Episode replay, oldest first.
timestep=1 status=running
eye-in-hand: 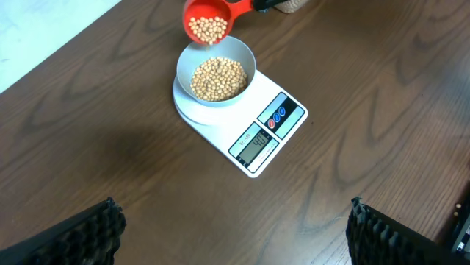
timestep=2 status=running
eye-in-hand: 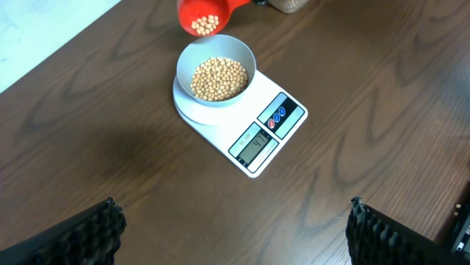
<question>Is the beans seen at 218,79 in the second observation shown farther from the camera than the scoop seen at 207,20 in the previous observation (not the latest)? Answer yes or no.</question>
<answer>Yes</answer>
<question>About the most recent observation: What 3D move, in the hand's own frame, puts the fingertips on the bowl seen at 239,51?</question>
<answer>Right 4mm; up 19mm; forward 338mm</answer>
